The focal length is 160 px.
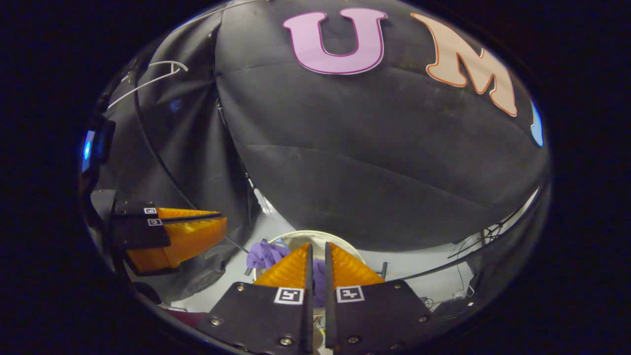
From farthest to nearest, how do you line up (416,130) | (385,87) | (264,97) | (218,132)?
(218,132)
(264,97)
(416,130)
(385,87)

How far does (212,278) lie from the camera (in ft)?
2.086

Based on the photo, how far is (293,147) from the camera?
1.826 ft

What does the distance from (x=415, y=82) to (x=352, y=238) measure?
84.2 cm

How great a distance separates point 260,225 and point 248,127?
0.739 metres

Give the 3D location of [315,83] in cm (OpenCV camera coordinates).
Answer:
(-0.4, -32.3, 37.4)

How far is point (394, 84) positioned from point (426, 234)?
70.7cm

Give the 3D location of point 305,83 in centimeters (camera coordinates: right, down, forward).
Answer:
(-3.4, -33.2, 38.2)

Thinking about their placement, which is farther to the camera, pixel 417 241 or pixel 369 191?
pixel 417 241

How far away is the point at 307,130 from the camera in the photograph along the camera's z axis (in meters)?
0.492

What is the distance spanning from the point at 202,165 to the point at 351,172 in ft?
2.040

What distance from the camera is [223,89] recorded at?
0.461 metres

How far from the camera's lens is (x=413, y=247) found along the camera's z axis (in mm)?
668

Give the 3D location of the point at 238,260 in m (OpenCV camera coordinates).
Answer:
(-0.493, 0.564, 0.789)

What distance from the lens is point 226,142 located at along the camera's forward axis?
2.074 ft

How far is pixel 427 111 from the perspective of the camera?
0.972ft

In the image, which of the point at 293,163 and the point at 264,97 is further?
the point at 293,163

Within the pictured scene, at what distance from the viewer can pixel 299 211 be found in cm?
81.2

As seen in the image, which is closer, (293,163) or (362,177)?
(362,177)

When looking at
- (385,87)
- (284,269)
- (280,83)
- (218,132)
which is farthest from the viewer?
(218,132)

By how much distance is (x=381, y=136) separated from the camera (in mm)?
412

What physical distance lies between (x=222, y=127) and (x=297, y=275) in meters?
0.738

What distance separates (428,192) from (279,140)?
57.6 cm
